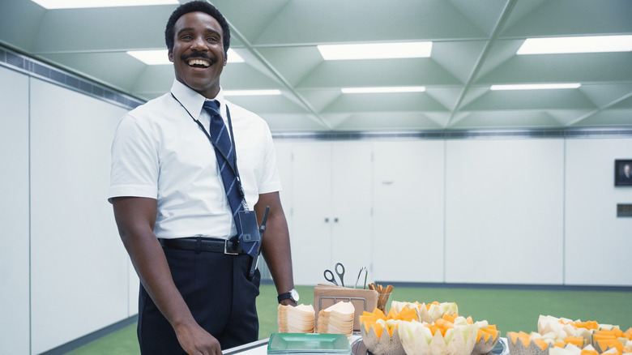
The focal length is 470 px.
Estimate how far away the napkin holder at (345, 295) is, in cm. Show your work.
Endpoints: (313, 306), (377, 306)
Real size ≈ 19.1 cm
Size in the image = 377 − 313 = 64 px
Distance from the camera = focal length × real size / size in the image = 470 × 19.1 / 64 = 140.3 cm
